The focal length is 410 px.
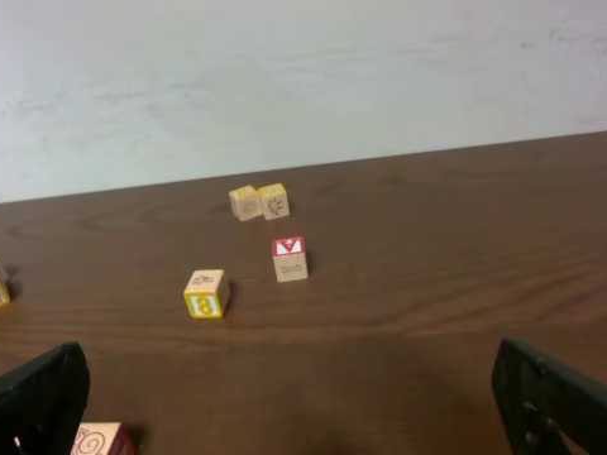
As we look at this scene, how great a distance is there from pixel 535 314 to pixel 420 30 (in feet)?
1.20

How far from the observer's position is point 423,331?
0.32 meters

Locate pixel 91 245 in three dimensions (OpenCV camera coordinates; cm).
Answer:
(-26.3, 2.3, 49.5)

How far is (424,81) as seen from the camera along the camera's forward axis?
1.792 ft

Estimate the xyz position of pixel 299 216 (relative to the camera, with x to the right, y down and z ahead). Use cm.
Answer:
(-0.6, -1.3, 49.0)

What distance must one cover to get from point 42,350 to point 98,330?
48 mm

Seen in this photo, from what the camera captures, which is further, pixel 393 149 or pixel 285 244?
pixel 393 149

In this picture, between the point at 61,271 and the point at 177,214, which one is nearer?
the point at 61,271

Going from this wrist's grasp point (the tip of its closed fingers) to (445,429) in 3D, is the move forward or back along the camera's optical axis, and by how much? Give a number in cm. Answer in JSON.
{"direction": "forward", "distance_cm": 15.8}

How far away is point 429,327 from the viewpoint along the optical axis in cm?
32.3

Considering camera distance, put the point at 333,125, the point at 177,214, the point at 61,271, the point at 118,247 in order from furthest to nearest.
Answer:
the point at 333,125, the point at 177,214, the point at 118,247, the point at 61,271

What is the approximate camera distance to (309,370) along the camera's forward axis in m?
0.30

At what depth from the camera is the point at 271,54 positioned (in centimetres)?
52.9

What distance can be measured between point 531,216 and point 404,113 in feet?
0.73

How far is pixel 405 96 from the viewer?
1.824 ft

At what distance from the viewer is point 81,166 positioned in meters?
0.61

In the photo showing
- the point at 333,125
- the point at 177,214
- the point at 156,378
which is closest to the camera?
the point at 156,378

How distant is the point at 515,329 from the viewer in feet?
1.02

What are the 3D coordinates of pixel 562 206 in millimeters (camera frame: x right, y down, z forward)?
(271, -22, 443)

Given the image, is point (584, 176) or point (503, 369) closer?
point (503, 369)

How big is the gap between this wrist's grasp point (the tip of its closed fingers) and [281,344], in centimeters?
23.8

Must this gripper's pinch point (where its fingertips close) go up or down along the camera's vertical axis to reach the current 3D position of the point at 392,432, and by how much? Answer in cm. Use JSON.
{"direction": "down", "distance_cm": 9.1}

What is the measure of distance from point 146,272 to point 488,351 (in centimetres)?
33.2

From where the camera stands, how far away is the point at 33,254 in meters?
0.49

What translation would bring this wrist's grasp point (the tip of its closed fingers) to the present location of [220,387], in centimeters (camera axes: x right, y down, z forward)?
(-5.5, 8.2, 20.1)

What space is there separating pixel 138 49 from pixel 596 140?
2.035ft

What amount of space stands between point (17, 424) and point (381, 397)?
0.24 m
